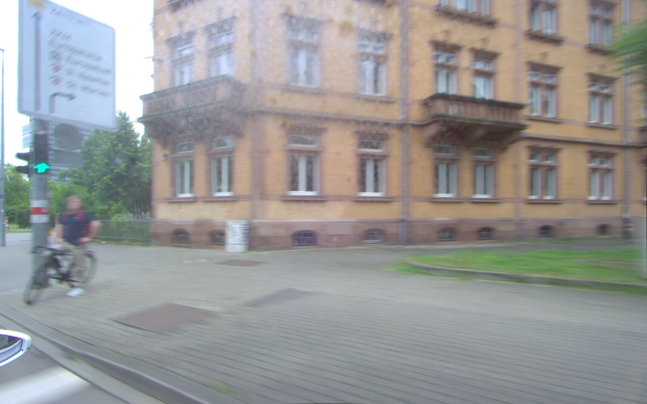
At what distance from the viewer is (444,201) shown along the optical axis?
13.4 meters

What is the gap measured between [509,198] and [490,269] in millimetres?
9223

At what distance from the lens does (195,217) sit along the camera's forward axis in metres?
12.5

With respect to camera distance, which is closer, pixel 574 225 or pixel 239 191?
pixel 239 191

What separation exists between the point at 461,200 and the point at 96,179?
4088 centimetres

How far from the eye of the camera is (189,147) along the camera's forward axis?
1552cm

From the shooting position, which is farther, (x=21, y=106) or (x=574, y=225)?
(x=574, y=225)

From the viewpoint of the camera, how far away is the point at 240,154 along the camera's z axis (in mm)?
11550

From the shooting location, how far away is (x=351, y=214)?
1228 cm

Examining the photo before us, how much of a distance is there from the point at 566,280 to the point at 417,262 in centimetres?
271

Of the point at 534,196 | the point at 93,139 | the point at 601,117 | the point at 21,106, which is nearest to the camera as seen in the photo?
the point at 21,106

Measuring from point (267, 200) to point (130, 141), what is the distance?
31.3m

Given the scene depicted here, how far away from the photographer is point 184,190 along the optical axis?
1616cm

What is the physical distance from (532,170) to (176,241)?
58.4 ft

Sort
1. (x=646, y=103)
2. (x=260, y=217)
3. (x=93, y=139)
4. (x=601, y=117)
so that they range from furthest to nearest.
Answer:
(x=93, y=139) > (x=601, y=117) > (x=260, y=217) > (x=646, y=103)

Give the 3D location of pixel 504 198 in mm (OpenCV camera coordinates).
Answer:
(7871, -393, 14430)

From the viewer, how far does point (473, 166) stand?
45.9 feet

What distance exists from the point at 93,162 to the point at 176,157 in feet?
107

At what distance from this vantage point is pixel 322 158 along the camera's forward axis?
11919mm

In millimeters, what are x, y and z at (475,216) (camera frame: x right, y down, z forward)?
(6399, 327, 13914)

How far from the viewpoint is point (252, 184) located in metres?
11.3

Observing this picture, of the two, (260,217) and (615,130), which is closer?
(260,217)

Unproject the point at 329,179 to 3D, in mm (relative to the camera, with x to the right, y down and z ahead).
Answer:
(190, -983, 11998)
